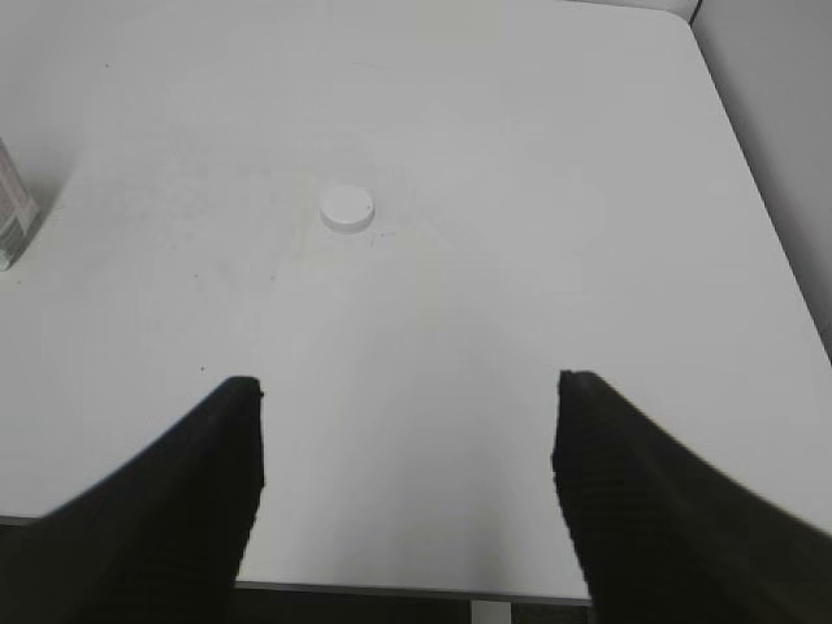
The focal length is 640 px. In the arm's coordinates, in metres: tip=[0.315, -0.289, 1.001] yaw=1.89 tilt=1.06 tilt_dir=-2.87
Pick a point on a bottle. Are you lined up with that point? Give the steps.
Bottle: at (18, 208)
Where the gripper would land if lowered straight down: below the image
Offset right in the image ≈ -0.234 m
Offset up in the image ≈ 0.244 m
Image right, in the arm's axes = (cos(yaw), sin(yaw)) = (cos(1.89), sin(1.89)) = (-0.314, 0.949)
Image up, in the arm's axes = (-sin(yaw), cos(yaw)) = (-0.949, -0.314)
Move = offset right * image right + offset up * image up = -0.234 * (-0.314, 0.949) + 0.244 * (-0.949, -0.314) = (-0.158, -0.299) m
Goal = tip + move = (0.315, -0.289) + (-0.158, -0.299) = (0.157, -0.588) m
Length of the move = sqrt((-0.158)^2 + (-0.299)^2) = 0.338 m
Lined up (within 0.02 m)? 0.338 >= 0.02, so no
